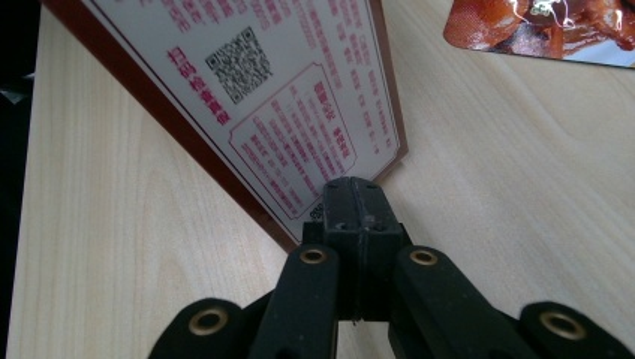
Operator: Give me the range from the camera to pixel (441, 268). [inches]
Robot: Pixel (441, 268) sits about 2.5 in away.
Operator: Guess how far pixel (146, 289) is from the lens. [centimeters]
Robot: Roughly 12.7 cm from the viewpoint.
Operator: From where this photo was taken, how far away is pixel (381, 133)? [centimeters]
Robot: It's about 10.7 cm away.
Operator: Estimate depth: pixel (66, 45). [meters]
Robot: Estimated at 0.209 m.
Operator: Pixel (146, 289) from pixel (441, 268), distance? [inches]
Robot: Estimated: 4.5 in.
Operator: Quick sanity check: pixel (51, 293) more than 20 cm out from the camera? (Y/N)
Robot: N
